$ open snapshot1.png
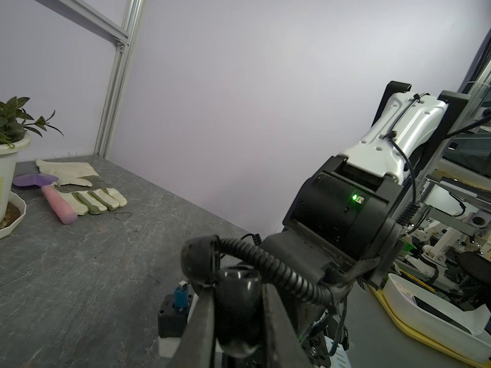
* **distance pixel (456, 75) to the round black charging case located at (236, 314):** 34.3 inches
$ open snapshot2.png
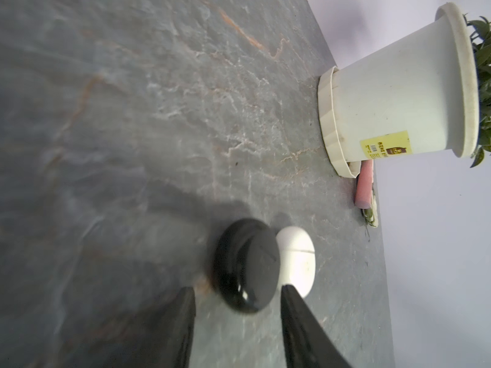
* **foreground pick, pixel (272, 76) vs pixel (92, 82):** pixel (92, 82)
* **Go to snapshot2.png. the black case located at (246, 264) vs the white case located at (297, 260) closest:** the black case
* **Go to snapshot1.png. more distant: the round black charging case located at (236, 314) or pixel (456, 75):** pixel (456, 75)
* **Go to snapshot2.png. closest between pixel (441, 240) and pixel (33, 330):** pixel (33, 330)
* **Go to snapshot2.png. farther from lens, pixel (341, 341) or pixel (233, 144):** pixel (341, 341)
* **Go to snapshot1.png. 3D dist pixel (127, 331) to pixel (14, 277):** 6.7 inches
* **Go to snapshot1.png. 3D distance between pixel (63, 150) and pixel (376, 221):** 32.5 inches
